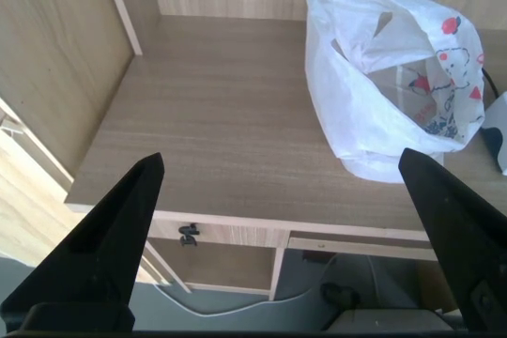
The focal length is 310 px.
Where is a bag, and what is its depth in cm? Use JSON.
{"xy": [394, 51], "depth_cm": 50.7}
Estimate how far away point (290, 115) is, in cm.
51.5
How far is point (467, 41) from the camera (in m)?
0.452
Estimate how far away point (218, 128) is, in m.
0.500
